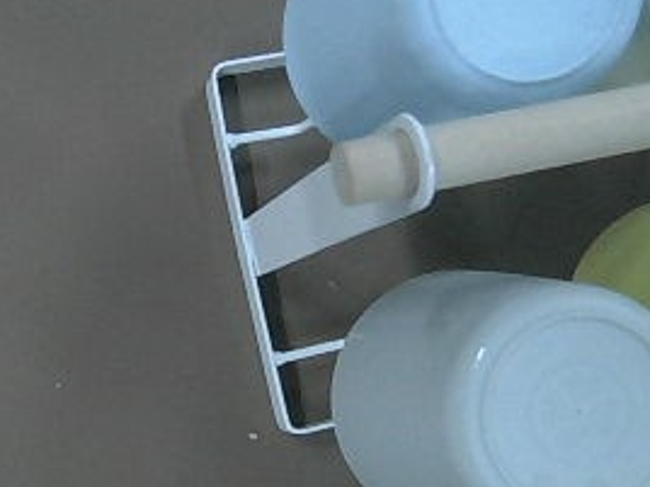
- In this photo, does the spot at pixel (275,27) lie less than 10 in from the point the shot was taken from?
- No.
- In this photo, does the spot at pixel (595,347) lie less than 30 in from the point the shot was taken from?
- Yes.
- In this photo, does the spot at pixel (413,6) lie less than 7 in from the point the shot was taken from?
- No.
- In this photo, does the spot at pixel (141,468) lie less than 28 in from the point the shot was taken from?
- Yes.
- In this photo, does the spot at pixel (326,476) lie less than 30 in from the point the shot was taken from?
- Yes.
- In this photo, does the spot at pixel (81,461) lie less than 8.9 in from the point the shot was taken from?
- No.
